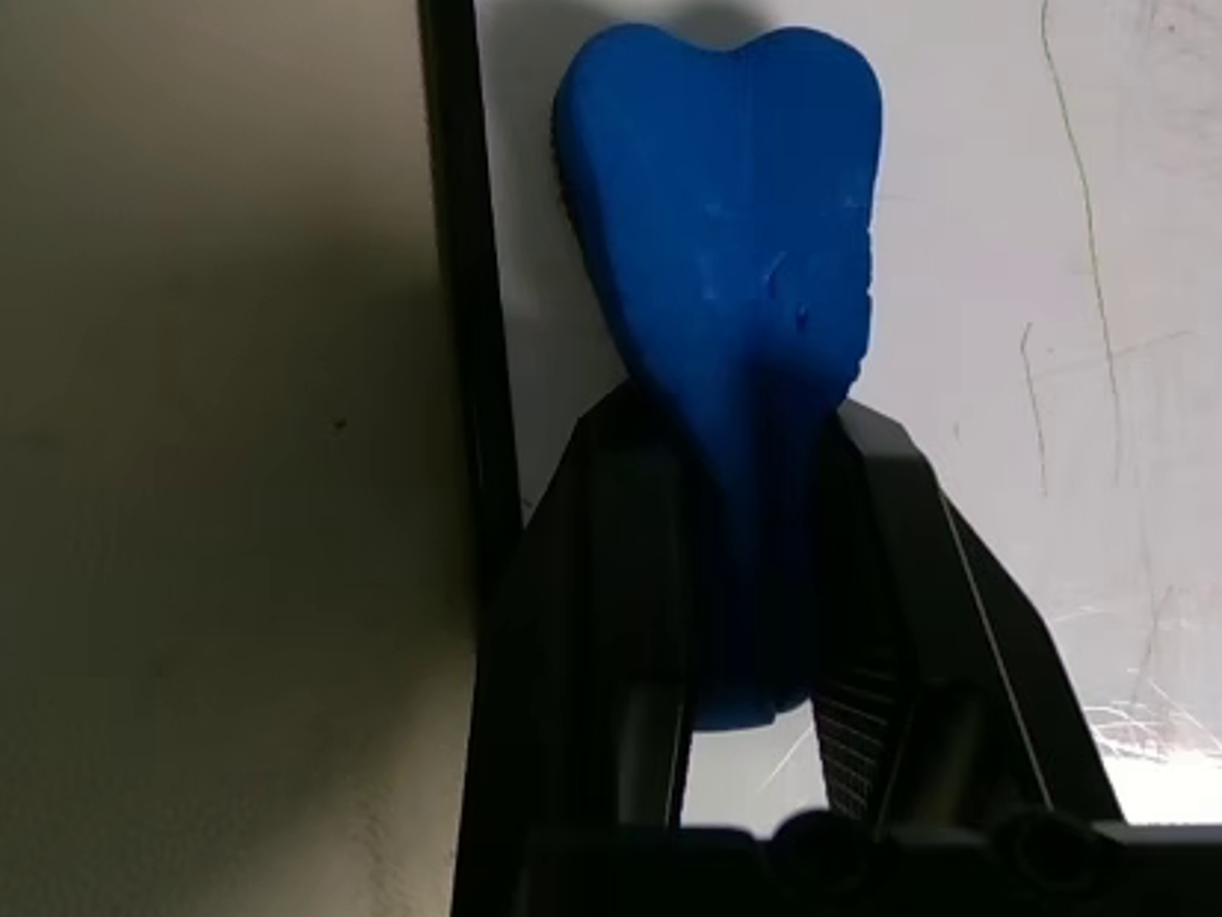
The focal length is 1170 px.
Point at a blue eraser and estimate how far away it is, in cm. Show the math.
Pixel: (714, 167)
Edge pixels: (717, 51), (717, 726)
Size in the image = 726 − 51 = 675 px
True size ≈ 6.8 cm
Distance = focal length × true size / size in the image = 1170 × 6.8 / 675 = 11.8 cm
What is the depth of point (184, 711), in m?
0.13
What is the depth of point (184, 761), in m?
0.13
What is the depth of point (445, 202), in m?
0.14
